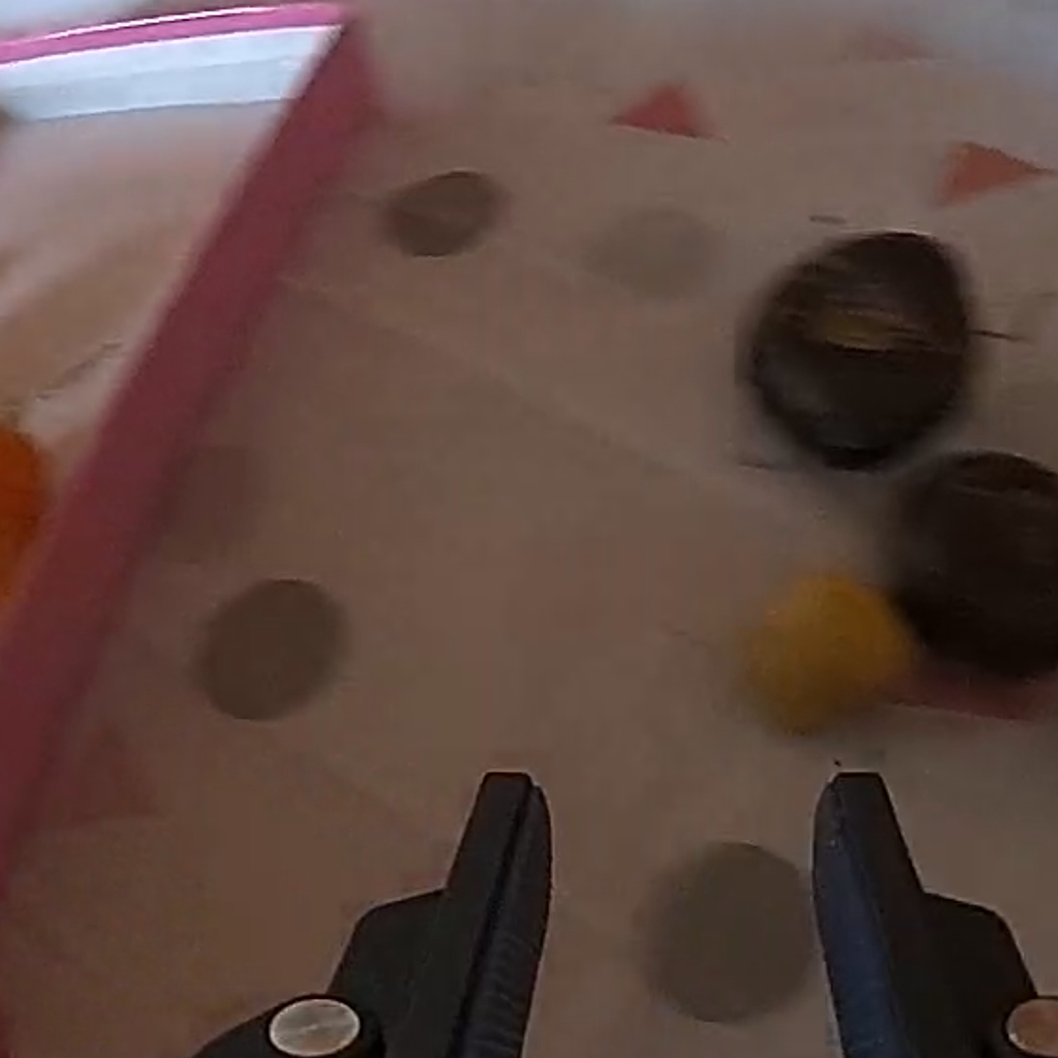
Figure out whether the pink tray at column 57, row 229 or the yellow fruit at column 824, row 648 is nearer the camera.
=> Pretty sure it's the yellow fruit.
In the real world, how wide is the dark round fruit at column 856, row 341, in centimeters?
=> About 4.8 cm.
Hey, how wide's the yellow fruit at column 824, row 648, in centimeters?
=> My estimate is 2.8 cm.
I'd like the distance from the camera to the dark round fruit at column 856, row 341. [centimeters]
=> Roughly 22.2 cm.
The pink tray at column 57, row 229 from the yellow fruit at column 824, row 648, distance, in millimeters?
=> Somewhere around 250 mm.
